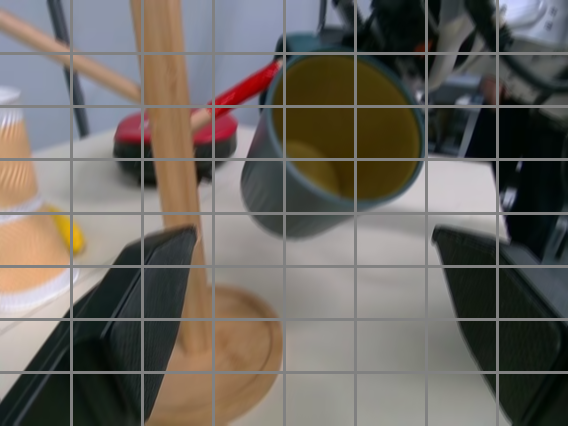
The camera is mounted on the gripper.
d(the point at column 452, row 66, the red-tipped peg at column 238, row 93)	146 mm.
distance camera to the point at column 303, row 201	166 mm.
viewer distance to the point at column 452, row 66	230 mm.
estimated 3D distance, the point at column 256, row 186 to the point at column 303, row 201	41 mm.
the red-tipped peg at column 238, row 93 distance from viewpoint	189 mm.
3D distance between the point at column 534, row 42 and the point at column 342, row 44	131 mm.
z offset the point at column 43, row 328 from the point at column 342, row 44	48 mm.
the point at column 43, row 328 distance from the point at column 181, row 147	219 mm.
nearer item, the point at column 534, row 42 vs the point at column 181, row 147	The point at column 181, row 147.
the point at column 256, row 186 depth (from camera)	197 mm.
